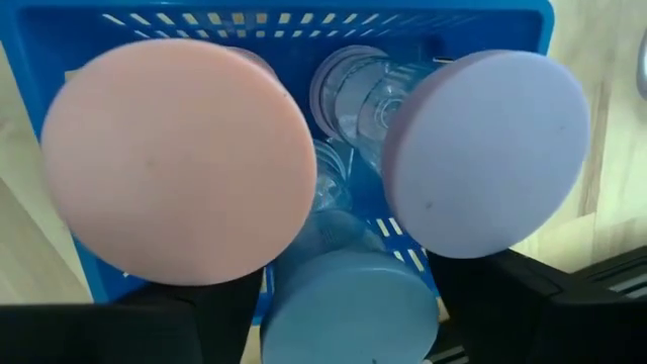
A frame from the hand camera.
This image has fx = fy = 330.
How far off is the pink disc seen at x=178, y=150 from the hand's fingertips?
6.9 cm
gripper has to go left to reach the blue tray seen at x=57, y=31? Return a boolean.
true
